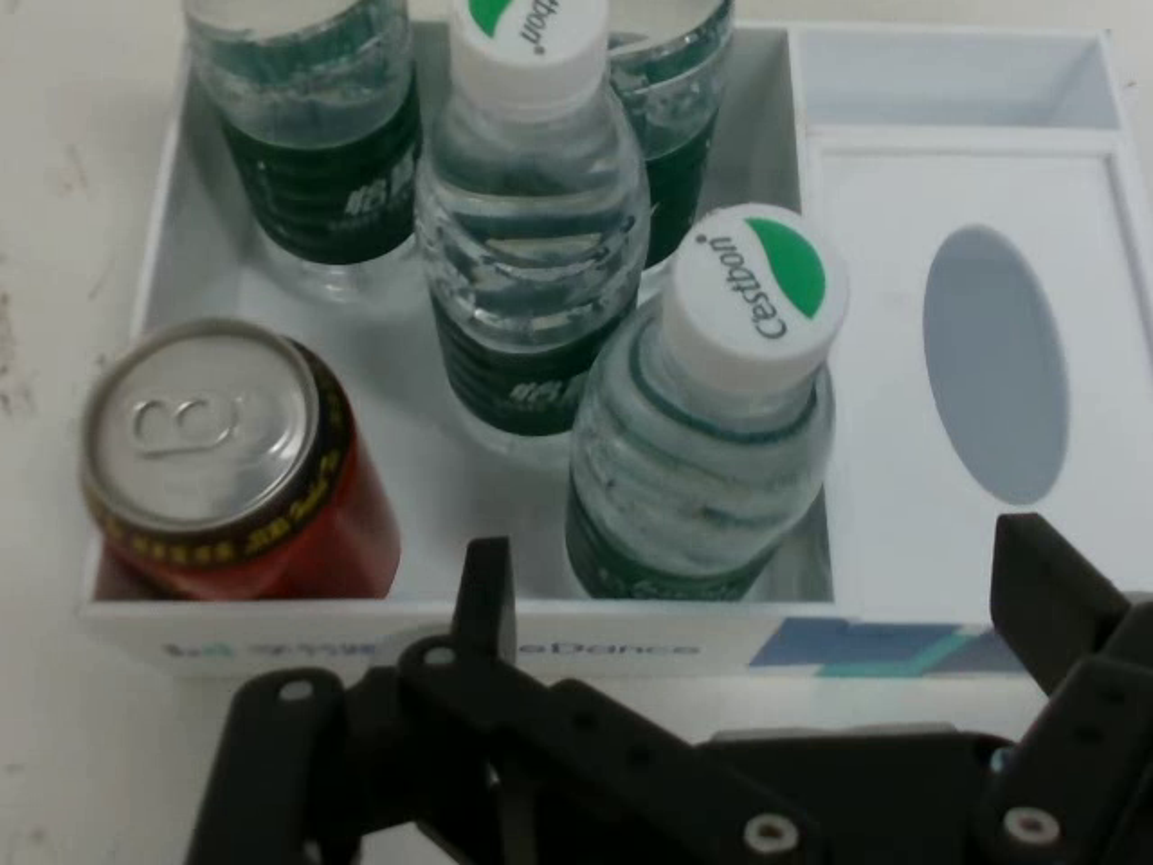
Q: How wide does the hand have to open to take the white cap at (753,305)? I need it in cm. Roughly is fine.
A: Approx. 3cm.
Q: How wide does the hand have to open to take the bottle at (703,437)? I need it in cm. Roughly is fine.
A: Approx. 5cm.
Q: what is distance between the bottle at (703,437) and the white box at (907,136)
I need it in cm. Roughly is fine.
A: Approx. 17cm.
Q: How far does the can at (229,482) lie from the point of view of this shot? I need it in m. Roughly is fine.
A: Approx. 0.25m.
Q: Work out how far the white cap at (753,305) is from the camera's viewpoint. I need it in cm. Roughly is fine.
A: Approx. 19cm.
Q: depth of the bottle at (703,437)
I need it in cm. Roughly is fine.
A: Approx. 22cm.
